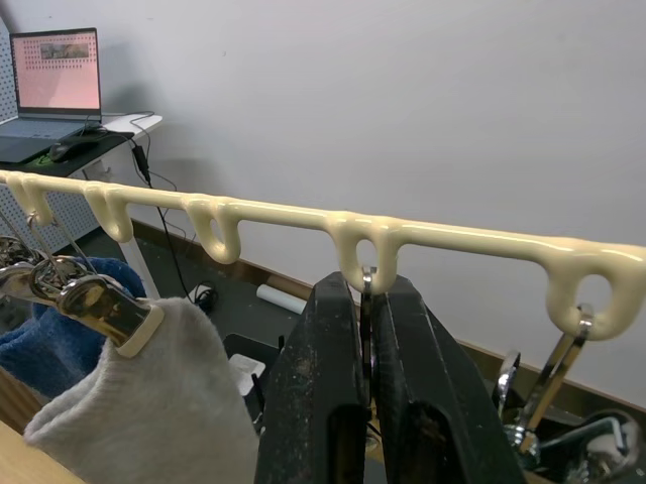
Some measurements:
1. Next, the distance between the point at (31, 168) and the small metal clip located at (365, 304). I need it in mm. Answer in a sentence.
That's roughly 1055 millimetres.
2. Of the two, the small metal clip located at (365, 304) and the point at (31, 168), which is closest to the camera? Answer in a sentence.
The closer one is the small metal clip located at (365, 304).
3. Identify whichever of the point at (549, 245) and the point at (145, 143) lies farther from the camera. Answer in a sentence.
It's the point at (145, 143).
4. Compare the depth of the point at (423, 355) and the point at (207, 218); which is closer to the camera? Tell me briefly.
The point at (423, 355), I think.
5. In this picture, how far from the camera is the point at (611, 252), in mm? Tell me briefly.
Approximately 66 millimetres.
